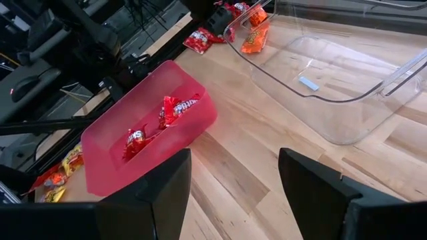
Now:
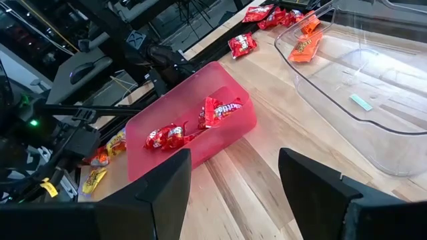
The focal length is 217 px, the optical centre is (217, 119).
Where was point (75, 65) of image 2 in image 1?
[16, 80]
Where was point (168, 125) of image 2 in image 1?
[127, 130]
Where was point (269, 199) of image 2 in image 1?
[236, 186]
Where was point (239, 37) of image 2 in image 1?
[194, 34]
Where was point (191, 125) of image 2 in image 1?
[151, 126]
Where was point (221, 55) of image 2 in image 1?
[177, 54]
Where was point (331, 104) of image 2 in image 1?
[283, 88]
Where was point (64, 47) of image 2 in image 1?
[3, 63]
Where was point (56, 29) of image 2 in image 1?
out of view
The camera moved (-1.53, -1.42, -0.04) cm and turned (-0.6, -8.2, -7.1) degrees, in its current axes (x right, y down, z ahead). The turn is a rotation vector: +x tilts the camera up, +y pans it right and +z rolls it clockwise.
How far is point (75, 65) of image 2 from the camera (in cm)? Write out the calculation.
In image 1: (16, 80)
Lens distortion: small
Corrected for the turn = (16, 80) rotated by (0.6, 8.2, 7.1) degrees = (72, 62)
Parallax in x = 72 - 75 = -3 px, too small to triangulate
Depth ≈ 113.4 cm
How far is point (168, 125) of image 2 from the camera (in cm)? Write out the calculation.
In image 1: (127, 130)
Lens distortion: small
Corrected for the turn = (127, 130) rotated by (0.6, 8.2, 7.1) degrees = (161, 118)
Parallax in x = 161 - 168 = -7 px, too small to triangulate
Depth ≈ 53.0 cm
